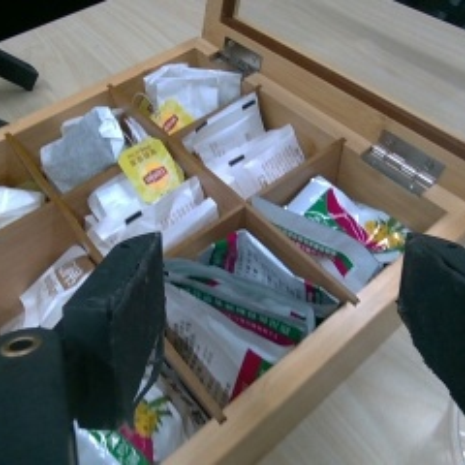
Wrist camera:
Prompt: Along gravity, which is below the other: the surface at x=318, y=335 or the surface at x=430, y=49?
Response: The surface at x=430, y=49 is lower.

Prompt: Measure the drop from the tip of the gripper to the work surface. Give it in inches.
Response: The tips are 5.4 inches up.

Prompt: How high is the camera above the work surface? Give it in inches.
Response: The camera is at 9.1 inches.

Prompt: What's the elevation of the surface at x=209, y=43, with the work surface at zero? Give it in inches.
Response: Its height is 2.9 inches.

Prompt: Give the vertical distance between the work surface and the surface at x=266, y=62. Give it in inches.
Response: It's 3.2 inches up.

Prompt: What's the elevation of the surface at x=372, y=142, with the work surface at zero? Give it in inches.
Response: Its height is 2.9 inches.

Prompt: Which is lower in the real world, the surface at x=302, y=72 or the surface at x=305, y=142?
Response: It's the surface at x=305, y=142.

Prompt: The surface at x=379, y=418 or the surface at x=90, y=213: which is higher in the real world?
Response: It's the surface at x=90, y=213.

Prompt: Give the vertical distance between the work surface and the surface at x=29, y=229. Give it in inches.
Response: It's 2.6 inches up.

